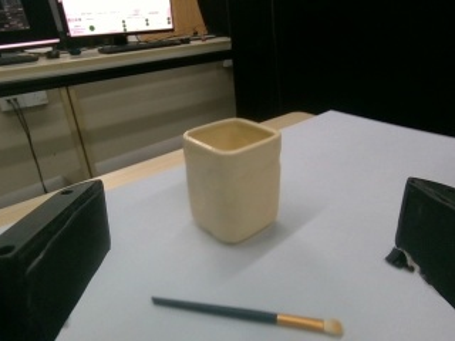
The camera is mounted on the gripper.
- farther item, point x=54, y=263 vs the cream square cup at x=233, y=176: the cream square cup at x=233, y=176
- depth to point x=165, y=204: 40 cm
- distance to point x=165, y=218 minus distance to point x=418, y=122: -72 cm
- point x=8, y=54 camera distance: 144 cm
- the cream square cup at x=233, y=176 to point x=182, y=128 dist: 154 cm
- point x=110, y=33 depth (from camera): 159 cm
